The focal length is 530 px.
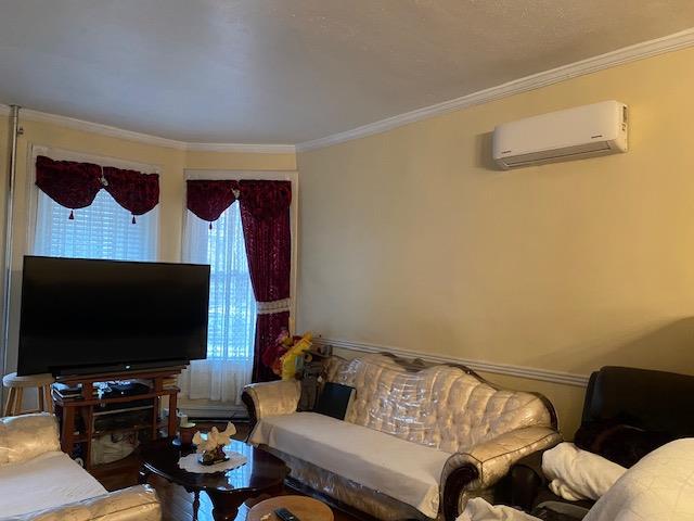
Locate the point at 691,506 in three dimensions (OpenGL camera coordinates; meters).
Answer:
(0.79, -0.57, -1.23)

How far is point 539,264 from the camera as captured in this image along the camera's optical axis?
3.30 meters

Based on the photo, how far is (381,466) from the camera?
9.50ft

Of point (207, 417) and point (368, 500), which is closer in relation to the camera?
point (368, 500)

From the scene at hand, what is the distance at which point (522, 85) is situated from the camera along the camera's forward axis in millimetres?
3387

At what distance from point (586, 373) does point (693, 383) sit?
68 cm

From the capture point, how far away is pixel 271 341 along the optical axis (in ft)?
16.3

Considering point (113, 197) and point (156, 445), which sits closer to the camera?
point (156, 445)

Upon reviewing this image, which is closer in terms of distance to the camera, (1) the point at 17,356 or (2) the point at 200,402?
(1) the point at 17,356

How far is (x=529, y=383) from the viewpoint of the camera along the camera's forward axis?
331cm

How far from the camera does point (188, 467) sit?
109 inches

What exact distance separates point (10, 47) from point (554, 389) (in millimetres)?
3725

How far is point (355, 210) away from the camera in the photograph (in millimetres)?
4559

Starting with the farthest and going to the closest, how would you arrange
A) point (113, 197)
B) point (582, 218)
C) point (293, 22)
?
point (113, 197) > point (582, 218) > point (293, 22)

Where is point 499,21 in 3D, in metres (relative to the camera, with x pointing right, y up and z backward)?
(0.75, 1.17, -2.62)

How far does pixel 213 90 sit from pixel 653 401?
319 centimetres

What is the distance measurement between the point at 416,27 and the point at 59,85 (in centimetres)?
250

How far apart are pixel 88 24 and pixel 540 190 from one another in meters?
2.70

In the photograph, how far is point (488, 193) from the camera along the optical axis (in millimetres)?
3590

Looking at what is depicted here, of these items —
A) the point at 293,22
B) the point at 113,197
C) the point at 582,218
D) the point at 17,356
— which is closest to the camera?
the point at 293,22

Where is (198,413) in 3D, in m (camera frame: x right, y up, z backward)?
(-1.41, -1.45, -5.09)

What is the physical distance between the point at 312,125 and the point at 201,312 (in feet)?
5.98

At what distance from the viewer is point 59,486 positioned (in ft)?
8.04
